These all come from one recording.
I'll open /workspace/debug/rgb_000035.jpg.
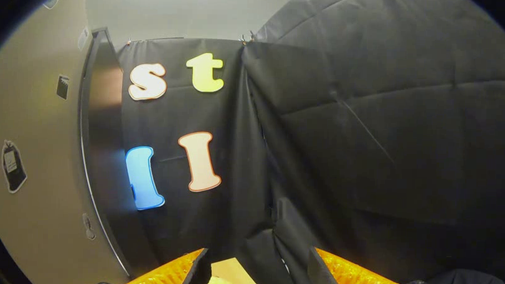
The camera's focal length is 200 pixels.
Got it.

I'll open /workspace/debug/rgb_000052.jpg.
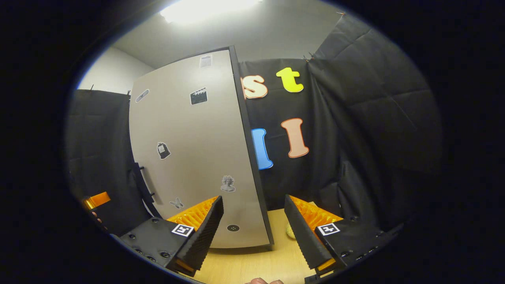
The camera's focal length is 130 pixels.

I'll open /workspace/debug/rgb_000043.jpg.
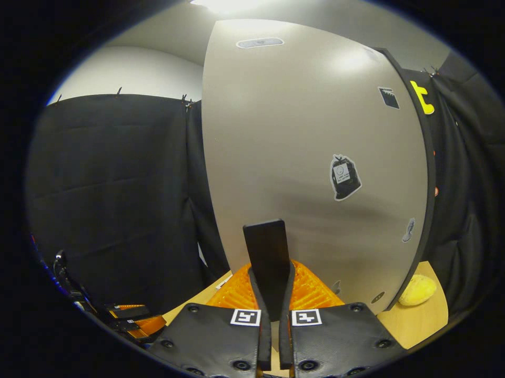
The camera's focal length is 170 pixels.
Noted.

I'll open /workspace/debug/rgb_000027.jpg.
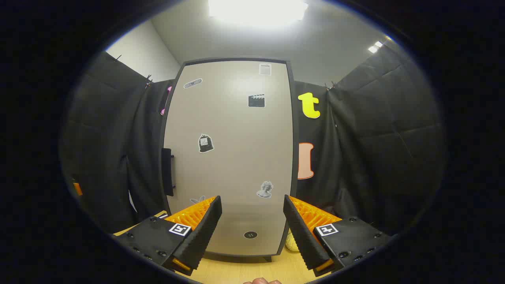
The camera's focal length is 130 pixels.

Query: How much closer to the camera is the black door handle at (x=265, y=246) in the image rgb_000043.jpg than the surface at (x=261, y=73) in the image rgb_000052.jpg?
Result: 45.2 centimetres.
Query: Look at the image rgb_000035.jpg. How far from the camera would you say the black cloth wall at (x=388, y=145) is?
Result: Around 23.4 centimetres.
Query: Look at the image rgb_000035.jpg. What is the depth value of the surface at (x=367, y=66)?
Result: Around 24.6 centimetres.
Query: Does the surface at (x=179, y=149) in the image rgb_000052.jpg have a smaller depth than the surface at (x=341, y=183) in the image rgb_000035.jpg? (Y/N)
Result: Y.
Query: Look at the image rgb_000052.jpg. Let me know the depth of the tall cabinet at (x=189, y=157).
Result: Around 25.5 centimetres.
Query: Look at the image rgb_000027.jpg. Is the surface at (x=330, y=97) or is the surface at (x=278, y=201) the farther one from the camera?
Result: The surface at (x=330, y=97).
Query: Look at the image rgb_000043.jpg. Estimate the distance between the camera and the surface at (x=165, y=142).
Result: Around 63.5 centimetres.
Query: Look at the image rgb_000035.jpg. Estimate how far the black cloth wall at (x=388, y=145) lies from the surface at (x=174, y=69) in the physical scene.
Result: Around 59.4 centimetres.
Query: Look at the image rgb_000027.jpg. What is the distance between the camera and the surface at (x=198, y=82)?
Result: Around 33.0 centimetres.
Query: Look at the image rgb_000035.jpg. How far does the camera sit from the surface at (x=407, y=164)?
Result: Around 20.5 centimetres.
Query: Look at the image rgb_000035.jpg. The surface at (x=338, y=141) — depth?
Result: Around 32.9 centimetres.
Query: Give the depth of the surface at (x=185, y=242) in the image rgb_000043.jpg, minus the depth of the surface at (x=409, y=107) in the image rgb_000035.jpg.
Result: 52.2 centimetres.
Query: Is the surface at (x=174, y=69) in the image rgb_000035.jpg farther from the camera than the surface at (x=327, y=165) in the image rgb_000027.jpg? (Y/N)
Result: N.
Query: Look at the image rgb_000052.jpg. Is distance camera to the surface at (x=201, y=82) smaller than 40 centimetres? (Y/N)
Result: Y.
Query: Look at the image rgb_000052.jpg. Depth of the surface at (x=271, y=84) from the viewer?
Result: Around 57.6 centimetres.
